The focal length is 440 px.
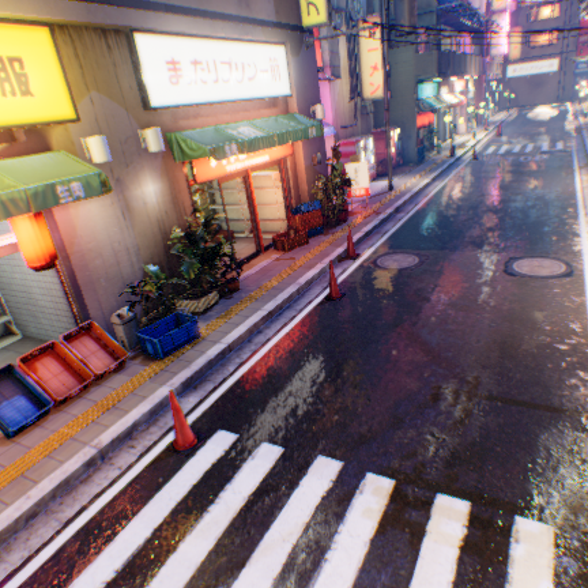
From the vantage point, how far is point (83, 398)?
22.8 ft

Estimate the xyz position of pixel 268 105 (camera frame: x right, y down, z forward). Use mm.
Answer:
(-683, -5378, 12494)

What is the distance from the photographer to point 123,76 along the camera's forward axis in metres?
8.10

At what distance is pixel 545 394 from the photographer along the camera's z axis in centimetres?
575

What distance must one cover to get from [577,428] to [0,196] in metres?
7.65

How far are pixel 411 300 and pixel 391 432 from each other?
3.98 m

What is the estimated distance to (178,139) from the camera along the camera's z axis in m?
8.94

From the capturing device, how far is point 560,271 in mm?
9206

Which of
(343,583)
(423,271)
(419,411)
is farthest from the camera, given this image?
(423,271)

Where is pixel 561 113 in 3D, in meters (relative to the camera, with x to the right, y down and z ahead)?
(27.33, -18.34, 43.34)

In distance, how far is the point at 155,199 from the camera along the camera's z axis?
29.5 feet

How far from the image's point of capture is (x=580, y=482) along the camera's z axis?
14.6 feet

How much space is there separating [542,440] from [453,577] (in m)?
2.12

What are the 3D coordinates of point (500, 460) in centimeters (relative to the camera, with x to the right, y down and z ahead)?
(236, 190, 486)

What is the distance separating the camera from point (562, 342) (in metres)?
6.79

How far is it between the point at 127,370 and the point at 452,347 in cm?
549

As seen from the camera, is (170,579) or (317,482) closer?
(170,579)

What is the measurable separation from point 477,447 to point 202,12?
968 centimetres

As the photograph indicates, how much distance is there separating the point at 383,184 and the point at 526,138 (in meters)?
16.6

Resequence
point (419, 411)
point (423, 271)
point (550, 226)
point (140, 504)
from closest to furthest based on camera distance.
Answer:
point (140, 504) < point (419, 411) < point (423, 271) < point (550, 226)

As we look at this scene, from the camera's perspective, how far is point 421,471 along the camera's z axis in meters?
4.89

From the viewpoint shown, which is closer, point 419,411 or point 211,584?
point 211,584

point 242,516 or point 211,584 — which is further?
point 242,516
